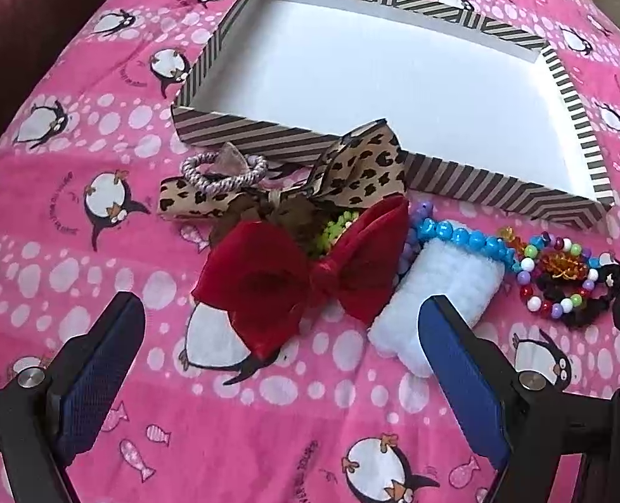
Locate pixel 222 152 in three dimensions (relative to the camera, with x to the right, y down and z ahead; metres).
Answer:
(-0.056, -0.063, 0.239)

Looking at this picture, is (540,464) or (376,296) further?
(376,296)

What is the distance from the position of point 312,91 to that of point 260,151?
8.4cm

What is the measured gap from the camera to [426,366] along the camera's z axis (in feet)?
0.610

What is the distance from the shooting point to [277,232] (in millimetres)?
164

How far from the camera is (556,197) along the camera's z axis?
0.772ft

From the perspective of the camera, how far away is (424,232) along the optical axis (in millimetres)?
209

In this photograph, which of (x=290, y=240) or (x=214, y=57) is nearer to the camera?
(x=290, y=240)

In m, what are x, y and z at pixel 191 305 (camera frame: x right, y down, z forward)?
(-0.066, 0.031, 0.210)

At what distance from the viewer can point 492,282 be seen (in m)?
0.194

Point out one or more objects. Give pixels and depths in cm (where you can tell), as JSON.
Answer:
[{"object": "multicoloured bead bracelet", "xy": [553, 275]}, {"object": "blue bead bracelet", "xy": [465, 237]}, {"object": "leopard bow", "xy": [350, 167], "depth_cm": 20.3}, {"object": "pink hair tie", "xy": [224, 170]}, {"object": "red bow", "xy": [306, 275], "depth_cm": 18.4}, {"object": "white fluffy band", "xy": [458, 275]}]

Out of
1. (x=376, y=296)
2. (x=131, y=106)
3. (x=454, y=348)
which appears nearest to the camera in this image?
(x=454, y=348)

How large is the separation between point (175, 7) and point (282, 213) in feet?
0.967

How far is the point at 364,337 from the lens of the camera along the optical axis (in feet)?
0.702

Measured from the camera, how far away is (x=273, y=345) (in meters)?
0.199

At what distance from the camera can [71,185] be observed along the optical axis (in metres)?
0.236

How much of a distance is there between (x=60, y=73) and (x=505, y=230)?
39.0 cm

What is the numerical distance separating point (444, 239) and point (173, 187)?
0.159 metres
